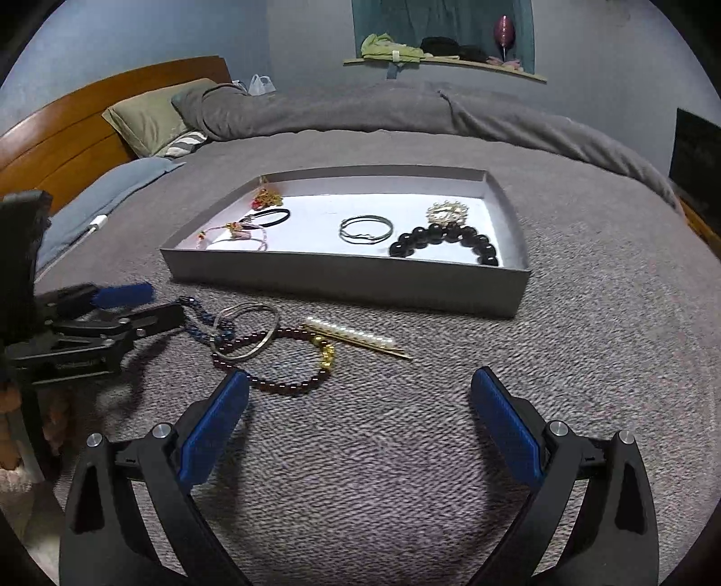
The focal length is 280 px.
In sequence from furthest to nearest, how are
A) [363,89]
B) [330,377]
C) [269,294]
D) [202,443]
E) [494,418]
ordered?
1. [363,89]
2. [269,294]
3. [330,377]
4. [494,418]
5. [202,443]

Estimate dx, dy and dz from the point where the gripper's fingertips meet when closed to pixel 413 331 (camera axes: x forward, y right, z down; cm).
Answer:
(2.4, 3.0, -1.6)

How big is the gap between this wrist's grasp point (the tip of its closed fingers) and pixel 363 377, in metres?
0.006

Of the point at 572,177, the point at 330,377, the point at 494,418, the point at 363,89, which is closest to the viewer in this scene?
the point at 494,418

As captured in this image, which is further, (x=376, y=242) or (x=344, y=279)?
(x=376, y=242)

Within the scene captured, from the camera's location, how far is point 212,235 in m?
0.271

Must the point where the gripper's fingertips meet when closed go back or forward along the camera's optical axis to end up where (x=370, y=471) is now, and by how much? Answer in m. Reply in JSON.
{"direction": "back", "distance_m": 0.033}

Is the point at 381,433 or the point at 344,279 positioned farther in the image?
the point at 344,279

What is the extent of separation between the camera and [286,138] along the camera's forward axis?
2.238 feet

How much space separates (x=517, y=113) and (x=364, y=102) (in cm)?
43.2

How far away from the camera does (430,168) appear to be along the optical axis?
280mm

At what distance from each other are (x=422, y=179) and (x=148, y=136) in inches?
46.16

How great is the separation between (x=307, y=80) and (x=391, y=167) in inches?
91.65

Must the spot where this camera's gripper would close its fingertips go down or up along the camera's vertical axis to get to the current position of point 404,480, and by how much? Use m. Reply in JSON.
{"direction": "down", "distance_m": 0.038}

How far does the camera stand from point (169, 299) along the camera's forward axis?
0.660 feet

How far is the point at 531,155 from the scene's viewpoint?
466 millimetres

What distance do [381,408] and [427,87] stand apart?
125.1cm

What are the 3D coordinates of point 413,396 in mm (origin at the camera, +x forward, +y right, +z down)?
(122, 26, 47)

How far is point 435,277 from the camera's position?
148mm

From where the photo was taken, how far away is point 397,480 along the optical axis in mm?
93

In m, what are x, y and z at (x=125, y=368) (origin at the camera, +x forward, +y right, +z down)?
(0.137, -0.161, 0.050)

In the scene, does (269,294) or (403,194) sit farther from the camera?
(403,194)

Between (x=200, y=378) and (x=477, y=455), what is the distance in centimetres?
14.8

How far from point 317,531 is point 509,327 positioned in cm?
14.6

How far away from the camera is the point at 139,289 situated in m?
0.185

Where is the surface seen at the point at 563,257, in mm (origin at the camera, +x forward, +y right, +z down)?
(193, 181, -34)

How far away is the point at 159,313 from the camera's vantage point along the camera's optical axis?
0.480 ft
